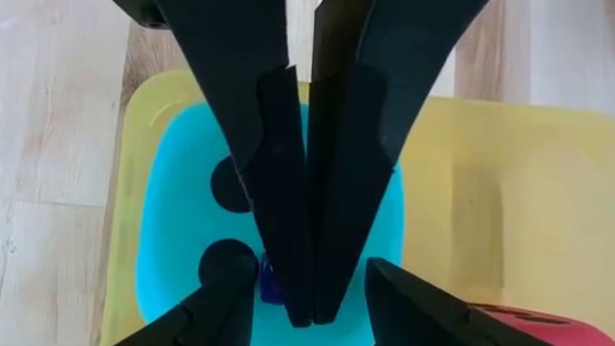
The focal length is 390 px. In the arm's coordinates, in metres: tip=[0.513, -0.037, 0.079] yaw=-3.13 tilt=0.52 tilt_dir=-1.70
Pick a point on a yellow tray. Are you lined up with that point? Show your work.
Yellow tray: at (526, 177)
Where the gripper would land: (313, 271)
Offset right in the picture: about 0.131 m
Offset up in the picture: about 0.047 m
Picture right, in the arm's axes = (cos(yaw), sin(yaw)) = (cos(-3.13), sin(-3.13)) = (-1.000, -0.012)
Picture up, in the arm's axes = (-sin(yaw), cos(yaw)) = (0.012, -1.000)
Move = offset right * picture right + offset up * picture up = 0.131 * (-1.000, -0.012) + 0.047 * (0.012, -1.000) = (-0.130, -0.049) m
Target = tip + move = (0.513, -0.037) + (-0.130, -0.049) = (0.383, -0.086) m
Length of the move = sqrt((-0.130)^2 + (-0.049)^2) = 0.139 m
Lined up (within 0.02 m)? 0.139 >= 0.02, so no
